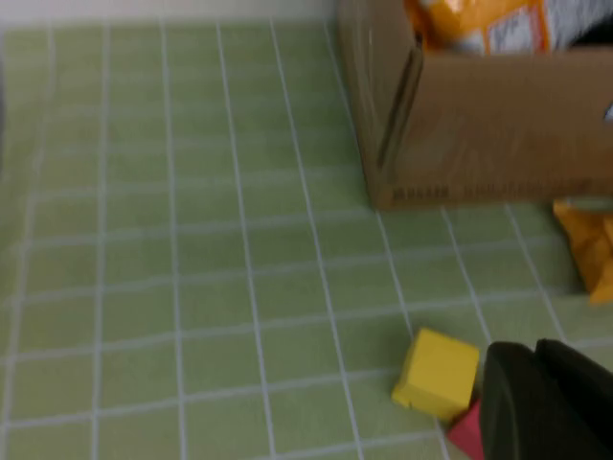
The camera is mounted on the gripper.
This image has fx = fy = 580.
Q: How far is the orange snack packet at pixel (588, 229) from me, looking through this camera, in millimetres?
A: 408 millimetres
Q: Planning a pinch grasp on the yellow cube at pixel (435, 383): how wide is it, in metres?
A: 0.039 metres
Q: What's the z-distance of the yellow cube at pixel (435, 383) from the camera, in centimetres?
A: 32.5 centimetres
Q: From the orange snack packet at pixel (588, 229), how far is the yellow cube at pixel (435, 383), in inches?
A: 6.9 inches
